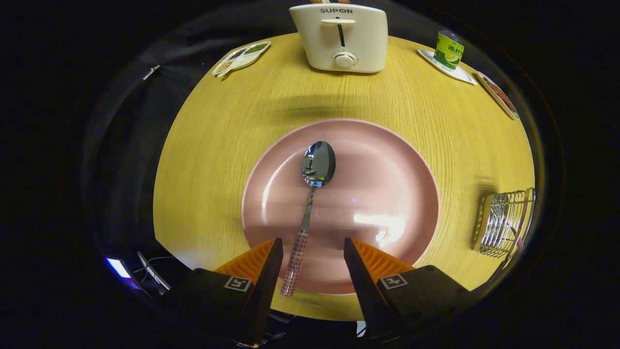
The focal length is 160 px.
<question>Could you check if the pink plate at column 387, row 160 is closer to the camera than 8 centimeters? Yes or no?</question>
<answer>no</answer>
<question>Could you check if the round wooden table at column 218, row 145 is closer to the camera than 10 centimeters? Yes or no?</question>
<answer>no</answer>
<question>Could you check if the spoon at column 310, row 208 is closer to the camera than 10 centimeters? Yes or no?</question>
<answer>no</answer>
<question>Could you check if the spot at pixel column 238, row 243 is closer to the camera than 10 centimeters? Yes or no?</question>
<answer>no</answer>
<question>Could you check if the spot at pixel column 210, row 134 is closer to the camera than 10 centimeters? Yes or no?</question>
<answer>no</answer>
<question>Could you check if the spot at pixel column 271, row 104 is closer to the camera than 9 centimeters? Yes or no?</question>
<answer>no</answer>
